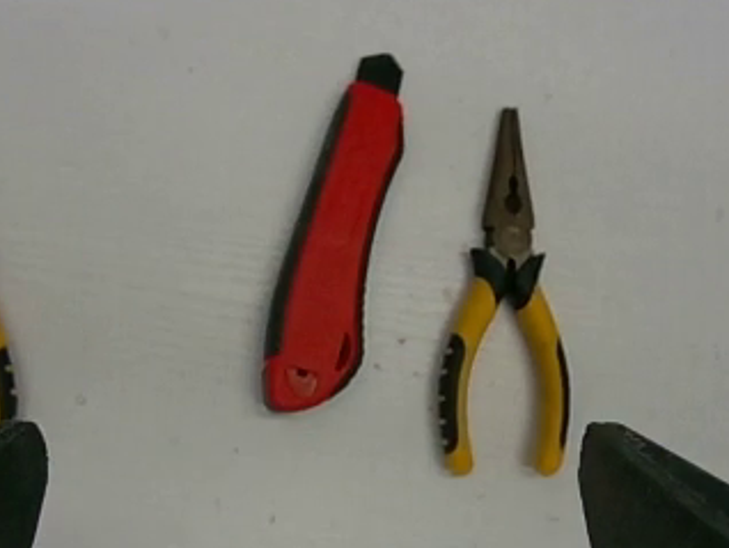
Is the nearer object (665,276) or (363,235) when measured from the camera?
(363,235)

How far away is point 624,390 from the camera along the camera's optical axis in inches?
15.91

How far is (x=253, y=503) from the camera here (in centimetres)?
35.6

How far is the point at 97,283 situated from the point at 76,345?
2.6 centimetres

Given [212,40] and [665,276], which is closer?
[212,40]

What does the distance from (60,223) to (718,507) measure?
0.990ft

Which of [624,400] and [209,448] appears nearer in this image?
[209,448]

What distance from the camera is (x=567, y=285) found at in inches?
15.92

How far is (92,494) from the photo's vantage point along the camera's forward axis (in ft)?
1.120

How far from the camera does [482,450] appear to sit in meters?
0.384

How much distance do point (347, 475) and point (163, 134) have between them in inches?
6.26

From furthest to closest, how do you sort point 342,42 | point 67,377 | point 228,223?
1. point 342,42
2. point 228,223
3. point 67,377

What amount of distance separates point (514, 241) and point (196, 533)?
18.0 cm

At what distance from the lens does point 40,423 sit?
0.341 meters

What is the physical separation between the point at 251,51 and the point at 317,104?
3.5cm

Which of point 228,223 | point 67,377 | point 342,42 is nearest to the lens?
point 67,377

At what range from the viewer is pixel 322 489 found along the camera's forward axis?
0.364m

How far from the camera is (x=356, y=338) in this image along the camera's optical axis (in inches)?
14.12

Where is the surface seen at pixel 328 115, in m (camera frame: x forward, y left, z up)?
(0.387, 0.015, 0.067)

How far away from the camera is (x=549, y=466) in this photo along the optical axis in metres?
0.378

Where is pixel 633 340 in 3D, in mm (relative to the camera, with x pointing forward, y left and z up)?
(409, -122, -31)

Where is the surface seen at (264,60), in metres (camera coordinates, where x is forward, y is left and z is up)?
(0.384, 0.042, 0.089)

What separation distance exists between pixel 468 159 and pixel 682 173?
0.106 metres
